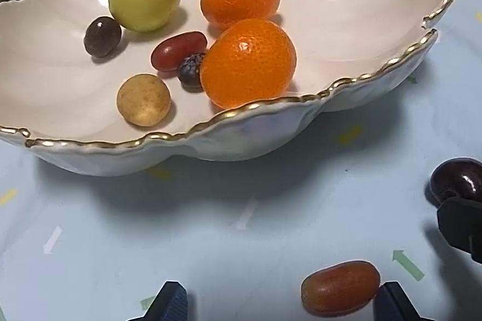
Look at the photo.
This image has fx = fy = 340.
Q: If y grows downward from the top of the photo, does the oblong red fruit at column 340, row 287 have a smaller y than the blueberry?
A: No
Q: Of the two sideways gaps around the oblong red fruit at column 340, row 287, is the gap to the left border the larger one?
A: Yes
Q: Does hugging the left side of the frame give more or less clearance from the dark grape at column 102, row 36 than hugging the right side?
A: Less
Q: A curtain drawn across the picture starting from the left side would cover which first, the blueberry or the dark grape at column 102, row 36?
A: The dark grape
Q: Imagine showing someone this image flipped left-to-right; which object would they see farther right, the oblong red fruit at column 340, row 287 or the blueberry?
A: The blueberry
